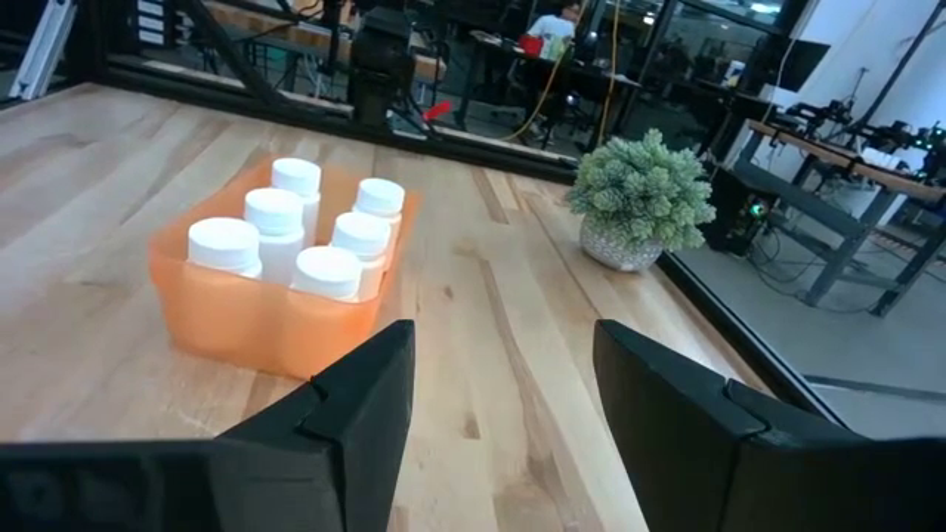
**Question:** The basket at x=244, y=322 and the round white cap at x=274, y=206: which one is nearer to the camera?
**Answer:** the basket

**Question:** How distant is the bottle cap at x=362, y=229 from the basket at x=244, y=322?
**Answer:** 9.2cm

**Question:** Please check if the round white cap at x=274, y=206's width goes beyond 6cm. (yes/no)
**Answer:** no

